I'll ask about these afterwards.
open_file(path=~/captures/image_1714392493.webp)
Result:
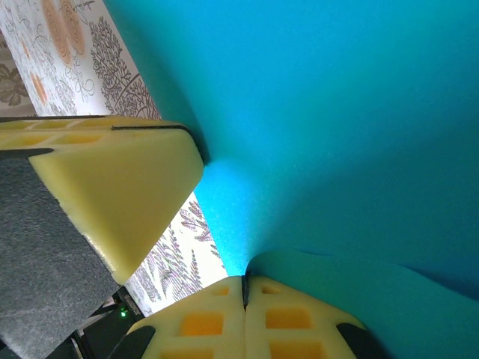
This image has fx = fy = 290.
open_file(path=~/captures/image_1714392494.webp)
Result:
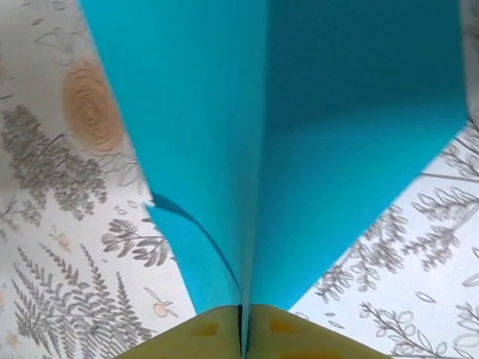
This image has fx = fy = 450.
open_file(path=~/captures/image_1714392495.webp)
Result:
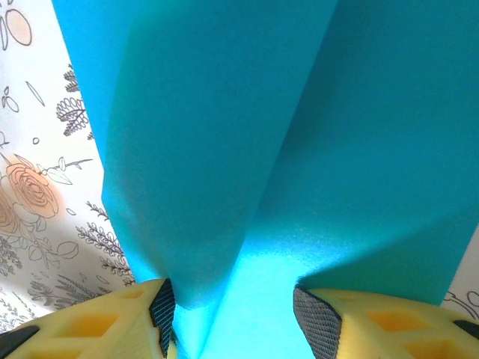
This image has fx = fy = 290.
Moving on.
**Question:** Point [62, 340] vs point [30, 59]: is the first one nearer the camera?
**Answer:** yes

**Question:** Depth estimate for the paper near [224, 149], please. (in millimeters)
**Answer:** 71 millimeters

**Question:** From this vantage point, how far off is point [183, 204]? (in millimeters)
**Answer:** 83 millimeters

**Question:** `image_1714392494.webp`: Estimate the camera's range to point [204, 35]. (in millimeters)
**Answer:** 154 millimeters

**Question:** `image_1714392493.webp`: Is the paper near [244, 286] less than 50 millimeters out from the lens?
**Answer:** no

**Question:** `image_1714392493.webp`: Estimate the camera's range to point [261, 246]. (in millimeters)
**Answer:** 85 millimeters

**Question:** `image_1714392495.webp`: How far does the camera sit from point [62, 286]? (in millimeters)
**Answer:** 153 millimeters

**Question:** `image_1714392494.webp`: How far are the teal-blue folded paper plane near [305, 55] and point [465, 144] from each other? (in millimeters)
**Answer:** 51 millimeters

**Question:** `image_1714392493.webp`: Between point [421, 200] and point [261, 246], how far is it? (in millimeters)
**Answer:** 49 millimeters

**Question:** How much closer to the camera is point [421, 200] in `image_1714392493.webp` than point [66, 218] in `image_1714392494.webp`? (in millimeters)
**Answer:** 202 millimeters

